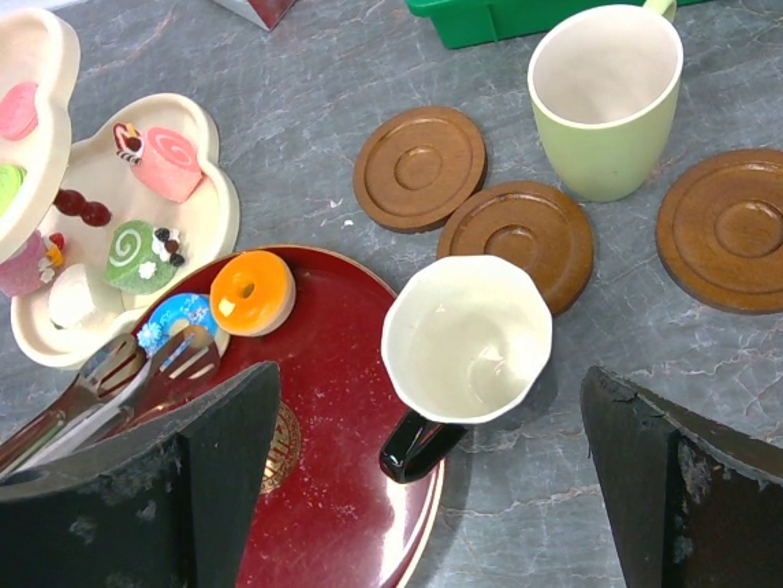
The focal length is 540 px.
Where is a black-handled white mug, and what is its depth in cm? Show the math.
Position in the image: (469, 324)
Endpoints: (385, 367), (541, 371)
Apparent size = √((541 - 385)² + (371 - 367)²) = 156 px
Real size ≈ 7.5 cm
Depth = focal length · real size / apparent size = 540 · 7.5 / 156 = 26.0 cm
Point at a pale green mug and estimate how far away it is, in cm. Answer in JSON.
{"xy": [606, 69], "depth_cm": 33.1}
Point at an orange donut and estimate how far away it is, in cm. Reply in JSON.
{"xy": [253, 290], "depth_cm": 40.0}
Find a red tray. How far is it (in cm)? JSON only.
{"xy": [338, 536], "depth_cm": 35.4}
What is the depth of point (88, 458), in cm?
8.5
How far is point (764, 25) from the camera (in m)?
0.379
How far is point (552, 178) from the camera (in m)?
0.393
